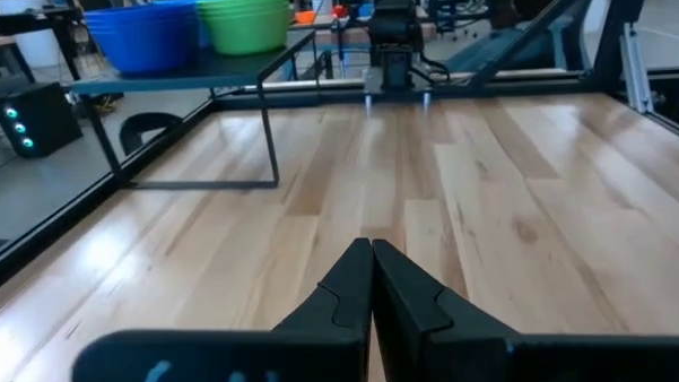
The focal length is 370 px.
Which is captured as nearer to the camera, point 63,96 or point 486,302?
point 486,302

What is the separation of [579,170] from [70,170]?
281.8cm

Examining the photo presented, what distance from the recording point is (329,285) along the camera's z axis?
0.074m

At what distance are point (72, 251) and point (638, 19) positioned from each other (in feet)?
2.744

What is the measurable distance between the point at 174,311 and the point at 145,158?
315 millimetres

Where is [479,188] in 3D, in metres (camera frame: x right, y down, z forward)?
(0.156, -0.003, 0.406)

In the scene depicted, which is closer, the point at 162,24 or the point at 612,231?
the point at 612,231

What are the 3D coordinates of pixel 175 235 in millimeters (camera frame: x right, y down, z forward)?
(-168, 46, 376)

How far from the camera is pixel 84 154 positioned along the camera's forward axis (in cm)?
259.5

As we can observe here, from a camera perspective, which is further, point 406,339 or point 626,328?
point 626,328

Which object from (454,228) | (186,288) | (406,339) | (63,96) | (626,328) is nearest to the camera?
(406,339)

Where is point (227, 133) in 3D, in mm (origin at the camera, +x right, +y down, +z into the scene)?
(-187, -95, 618)

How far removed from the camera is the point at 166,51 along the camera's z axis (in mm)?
409

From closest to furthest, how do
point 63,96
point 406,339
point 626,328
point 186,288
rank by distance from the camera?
point 406,339 → point 626,328 → point 186,288 → point 63,96

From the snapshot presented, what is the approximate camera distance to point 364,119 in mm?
625

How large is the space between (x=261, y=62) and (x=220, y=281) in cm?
24.9

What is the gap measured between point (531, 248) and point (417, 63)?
1.553 feet

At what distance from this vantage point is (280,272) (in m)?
0.316

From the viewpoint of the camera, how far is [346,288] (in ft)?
0.237

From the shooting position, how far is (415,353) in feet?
0.213

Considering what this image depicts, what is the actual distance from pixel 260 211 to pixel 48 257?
212 millimetres

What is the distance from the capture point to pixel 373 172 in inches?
18.01

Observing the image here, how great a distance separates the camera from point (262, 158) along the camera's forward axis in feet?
1.709
